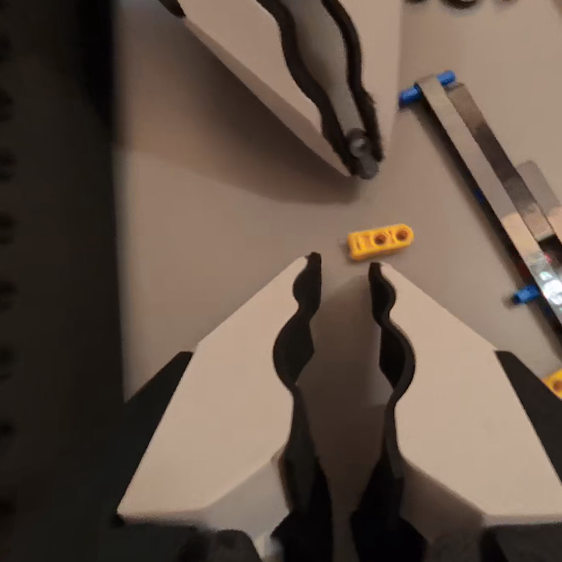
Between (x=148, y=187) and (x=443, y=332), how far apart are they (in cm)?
12.6

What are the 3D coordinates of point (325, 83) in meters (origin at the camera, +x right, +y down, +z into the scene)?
(0.020, -0.077, 0.178)

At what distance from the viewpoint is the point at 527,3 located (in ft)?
0.58

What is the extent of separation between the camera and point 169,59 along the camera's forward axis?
0.619ft

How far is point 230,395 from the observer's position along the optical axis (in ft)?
0.28

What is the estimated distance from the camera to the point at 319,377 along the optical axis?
0.15 m

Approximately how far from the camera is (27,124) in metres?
0.17

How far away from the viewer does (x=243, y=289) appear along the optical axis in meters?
0.16

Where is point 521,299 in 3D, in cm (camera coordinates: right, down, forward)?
(8.6, 0.7, 14.1)

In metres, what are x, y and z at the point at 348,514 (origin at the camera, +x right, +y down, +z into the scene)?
(0.023, 0.078, 0.137)

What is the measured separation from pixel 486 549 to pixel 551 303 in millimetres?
109

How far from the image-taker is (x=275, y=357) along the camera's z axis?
9.3cm

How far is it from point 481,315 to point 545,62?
11.0 cm

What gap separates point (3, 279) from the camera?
15.1 centimetres

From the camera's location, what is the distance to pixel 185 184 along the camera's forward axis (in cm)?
17.4
